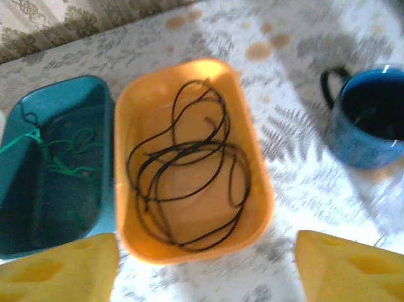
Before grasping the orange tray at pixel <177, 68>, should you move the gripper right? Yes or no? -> no
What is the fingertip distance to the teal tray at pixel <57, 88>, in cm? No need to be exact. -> That's about 38 cm.
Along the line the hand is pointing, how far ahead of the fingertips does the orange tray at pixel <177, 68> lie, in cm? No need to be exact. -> 28 cm ahead.
